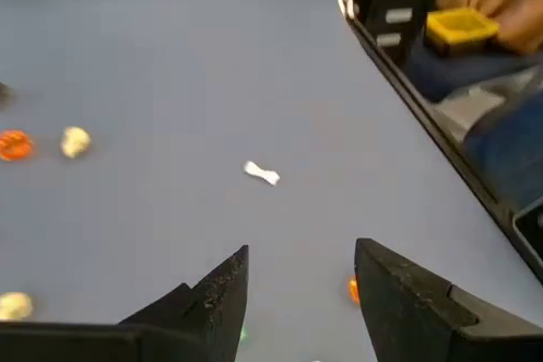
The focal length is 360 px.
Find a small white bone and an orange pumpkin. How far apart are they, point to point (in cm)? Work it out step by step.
Small white bone: at (269, 175), depth ~ 27.0 cm
Orange pumpkin: at (11, 143), depth ~ 25.8 cm
Offset across the image ~ 19.1 cm
Depth offset = 27.0 - 25.8 = 1.2 cm
Straight-line distance = sqrt(offset across the image**2 + depth offset**2) = sqrt(19.1**2 + 1.2**2) = 19.1 cm
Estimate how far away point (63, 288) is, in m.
0.21
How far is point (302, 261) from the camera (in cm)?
23.3
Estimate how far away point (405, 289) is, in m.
0.07
